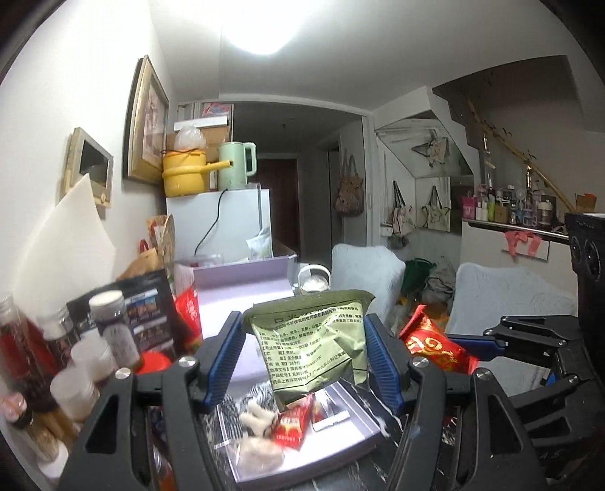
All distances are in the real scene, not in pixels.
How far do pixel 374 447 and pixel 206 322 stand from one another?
404 millimetres

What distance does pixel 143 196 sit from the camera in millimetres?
800

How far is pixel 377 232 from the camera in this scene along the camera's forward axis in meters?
2.106

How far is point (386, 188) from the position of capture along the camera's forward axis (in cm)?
207.0

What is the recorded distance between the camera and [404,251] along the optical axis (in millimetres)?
2258

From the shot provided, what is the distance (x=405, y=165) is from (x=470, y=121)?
2.888 feet

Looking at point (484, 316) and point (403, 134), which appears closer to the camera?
point (484, 316)

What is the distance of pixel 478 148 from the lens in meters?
1.465

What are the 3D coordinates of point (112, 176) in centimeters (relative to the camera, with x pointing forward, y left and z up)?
(47.1, 54.1, 22.5)

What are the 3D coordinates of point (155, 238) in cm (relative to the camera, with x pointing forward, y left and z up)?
(73.2, 53.5, 6.3)

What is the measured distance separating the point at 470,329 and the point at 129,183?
125.5 cm

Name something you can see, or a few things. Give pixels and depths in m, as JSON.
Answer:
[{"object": "crumpled olive-green printed pouch", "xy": [314, 340], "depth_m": 0.103}, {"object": "open box", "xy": [340, 427], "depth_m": 0.320}]

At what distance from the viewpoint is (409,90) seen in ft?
4.324

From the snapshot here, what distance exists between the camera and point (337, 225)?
3160mm

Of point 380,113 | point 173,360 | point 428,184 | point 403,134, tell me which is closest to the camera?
point 173,360

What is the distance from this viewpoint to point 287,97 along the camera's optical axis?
1.588 metres

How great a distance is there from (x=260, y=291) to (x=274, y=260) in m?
0.079

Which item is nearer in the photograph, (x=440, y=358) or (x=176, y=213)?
(x=440, y=358)
